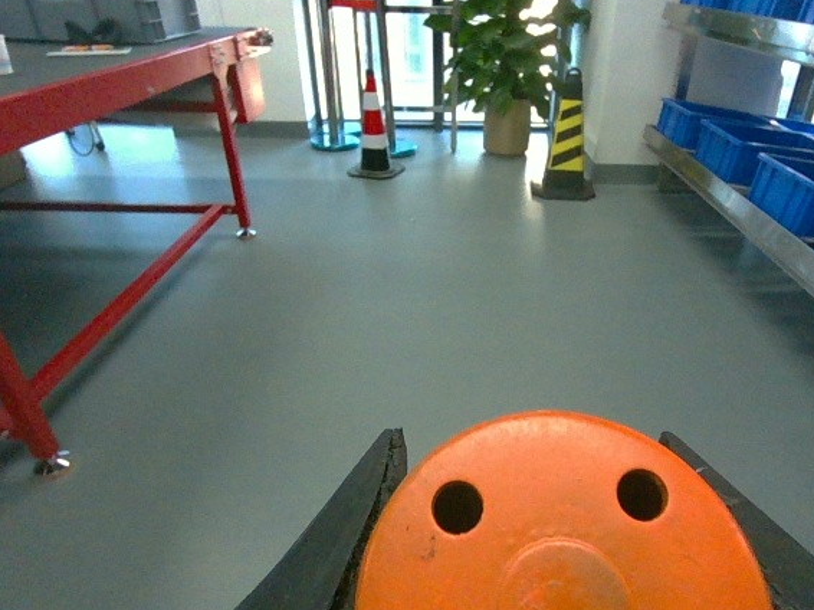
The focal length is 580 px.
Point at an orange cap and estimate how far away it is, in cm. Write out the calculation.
Position in the image: (554, 534)
Opposite edges: (373, 534), (741, 534)
Apparent span = 741 - 373 = 368 px
Physical span ≈ 4.2 cm
Distance from the camera = focal length × physical span / apparent span = 580 × 4.2 / 368 = 6.6 cm
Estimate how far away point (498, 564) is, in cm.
6.4
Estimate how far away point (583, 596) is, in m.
0.061
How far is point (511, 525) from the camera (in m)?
0.065
